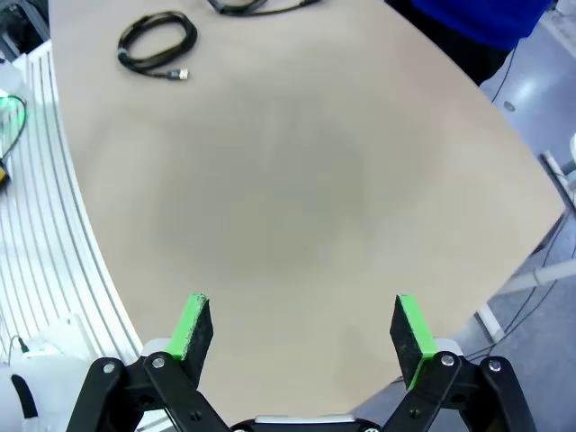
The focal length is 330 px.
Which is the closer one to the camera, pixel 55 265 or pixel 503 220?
pixel 503 220

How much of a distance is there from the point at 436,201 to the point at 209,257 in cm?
27.8

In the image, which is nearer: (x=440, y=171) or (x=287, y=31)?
(x=440, y=171)

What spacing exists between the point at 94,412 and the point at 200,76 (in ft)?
1.48

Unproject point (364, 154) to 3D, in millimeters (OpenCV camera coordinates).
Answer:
(93, -85, 393)

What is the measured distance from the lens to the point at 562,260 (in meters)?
1.24

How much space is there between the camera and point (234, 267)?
0.35 metres

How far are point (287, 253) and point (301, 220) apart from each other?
4.0 centimetres

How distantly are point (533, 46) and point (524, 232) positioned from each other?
247.8 cm

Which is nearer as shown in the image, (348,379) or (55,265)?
(348,379)

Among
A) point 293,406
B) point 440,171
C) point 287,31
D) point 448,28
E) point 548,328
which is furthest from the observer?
point 548,328

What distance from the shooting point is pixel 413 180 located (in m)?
0.39

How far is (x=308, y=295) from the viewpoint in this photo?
1.121 feet

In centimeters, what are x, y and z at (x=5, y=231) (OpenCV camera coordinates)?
(-59.3, 1.8, 50.8)

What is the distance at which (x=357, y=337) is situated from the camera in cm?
32.9

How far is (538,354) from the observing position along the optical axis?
43.83 inches

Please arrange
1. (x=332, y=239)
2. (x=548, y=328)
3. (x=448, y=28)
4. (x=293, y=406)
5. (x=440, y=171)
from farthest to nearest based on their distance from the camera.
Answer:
1. (x=548, y=328)
2. (x=448, y=28)
3. (x=440, y=171)
4. (x=332, y=239)
5. (x=293, y=406)

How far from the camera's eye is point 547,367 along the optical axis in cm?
108.8

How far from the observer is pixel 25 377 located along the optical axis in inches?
11.23

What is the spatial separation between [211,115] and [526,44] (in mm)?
2600

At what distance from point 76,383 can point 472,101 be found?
0.74 m

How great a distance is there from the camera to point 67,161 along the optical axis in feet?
1.82

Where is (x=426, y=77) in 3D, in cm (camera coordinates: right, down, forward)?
(21.0, -22.2, 43.8)
